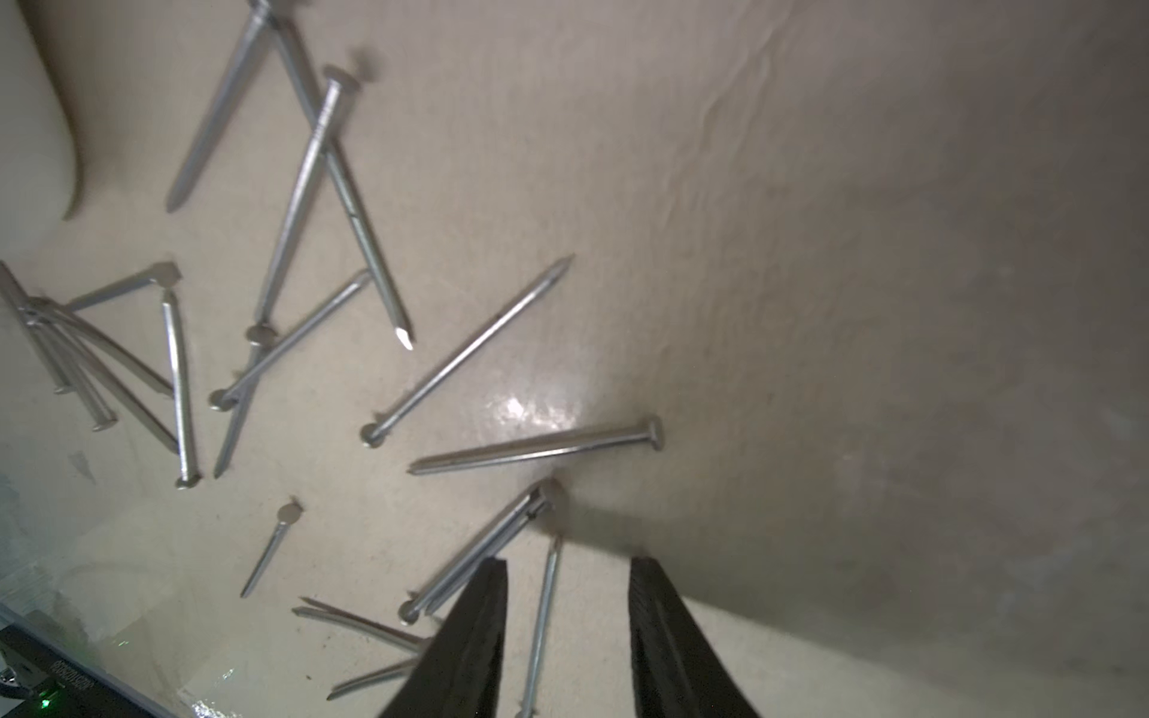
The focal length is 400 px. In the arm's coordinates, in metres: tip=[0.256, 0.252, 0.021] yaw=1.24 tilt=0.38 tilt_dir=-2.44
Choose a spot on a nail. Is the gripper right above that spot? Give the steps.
Nail: pixel (373, 432)
Where the gripper would land: (582, 555)
Gap right in the picture ≈ -0.063 m
Gap up in the picture ≈ 0.023 m
Picture right, in the arm's axes = (cos(yaw), sin(yaw)) = (cos(1.24), sin(1.24)) = (0.325, 0.946)
Picture up, in the arm's axes = (-sin(yaw), cos(yaw)) = (-0.946, 0.325)
Move = gap right × picture right + gap up × picture up = -0.063 × (0.325, 0.946) + 0.023 × (-0.946, 0.325) = (-0.042, -0.052) m
New position = tip + move = (0.256, 0.252) + (-0.042, -0.052) = (0.214, 0.200) m
Distance to move = √((-0.042)² + (-0.052)²) = 0.067 m
Lined up (within 0.02 m)? 0.067 ≥ 0.02, so no
